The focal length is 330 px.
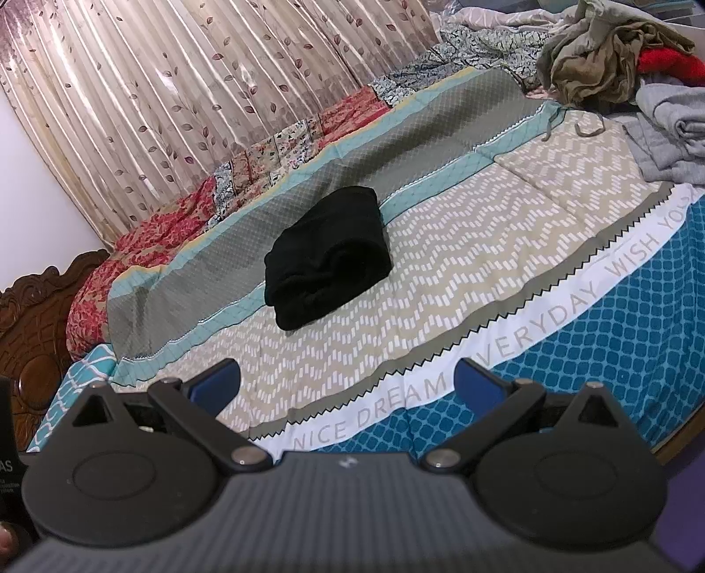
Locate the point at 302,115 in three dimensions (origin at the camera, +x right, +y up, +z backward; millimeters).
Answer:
(-200, 729, -1300)

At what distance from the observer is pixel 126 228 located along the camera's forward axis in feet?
4.543

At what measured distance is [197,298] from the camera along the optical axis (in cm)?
79.0

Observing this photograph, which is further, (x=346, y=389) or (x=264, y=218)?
(x=264, y=218)

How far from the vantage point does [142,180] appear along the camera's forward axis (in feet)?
4.248

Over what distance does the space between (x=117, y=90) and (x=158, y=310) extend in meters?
1.128

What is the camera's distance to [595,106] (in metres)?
0.363

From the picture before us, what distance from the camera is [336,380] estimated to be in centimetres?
33.7

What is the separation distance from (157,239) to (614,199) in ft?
4.377

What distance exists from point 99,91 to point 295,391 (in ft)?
5.437

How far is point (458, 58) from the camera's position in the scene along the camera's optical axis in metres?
0.869

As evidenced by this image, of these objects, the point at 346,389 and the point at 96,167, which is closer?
the point at 346,389

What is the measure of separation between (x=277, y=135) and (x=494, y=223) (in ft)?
3.124

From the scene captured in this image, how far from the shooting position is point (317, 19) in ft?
3.453

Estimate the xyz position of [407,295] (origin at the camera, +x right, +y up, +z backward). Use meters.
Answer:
(0.066, -0.016, -0.358)

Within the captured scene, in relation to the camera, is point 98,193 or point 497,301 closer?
point 497,301

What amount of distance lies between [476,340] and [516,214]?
17.2cm

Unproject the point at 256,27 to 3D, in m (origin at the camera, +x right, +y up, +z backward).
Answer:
(-0.384, 1.065, -1.029)

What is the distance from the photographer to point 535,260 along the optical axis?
0.902 ft

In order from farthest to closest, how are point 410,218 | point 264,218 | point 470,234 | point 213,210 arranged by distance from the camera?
point 213,210 → point 264,218 → point 410,218 → point 470,234

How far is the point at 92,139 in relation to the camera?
1118 mm

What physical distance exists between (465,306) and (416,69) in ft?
3.588

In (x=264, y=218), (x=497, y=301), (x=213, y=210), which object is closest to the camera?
(x=497, y=301)
